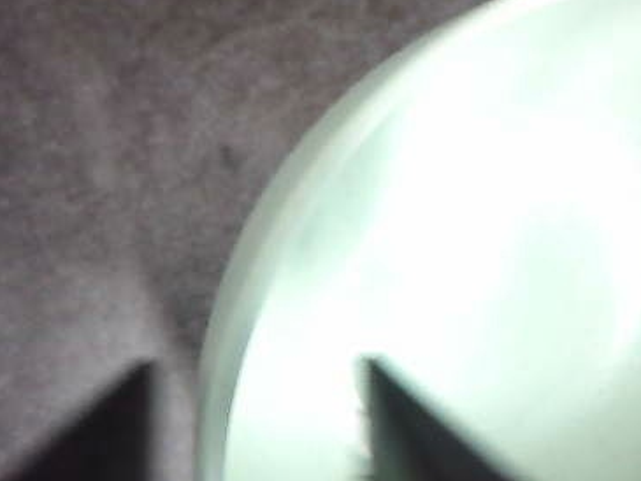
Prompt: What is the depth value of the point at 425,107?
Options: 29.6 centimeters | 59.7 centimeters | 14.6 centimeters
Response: 14.6 centimeters

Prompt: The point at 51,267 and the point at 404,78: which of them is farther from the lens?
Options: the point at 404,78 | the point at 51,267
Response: the point at 51,267

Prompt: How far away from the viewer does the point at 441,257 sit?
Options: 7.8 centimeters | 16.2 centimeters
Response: 16.2 centimeters

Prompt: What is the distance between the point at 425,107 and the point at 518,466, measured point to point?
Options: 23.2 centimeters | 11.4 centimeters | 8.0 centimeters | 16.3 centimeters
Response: 8.0 centimeters

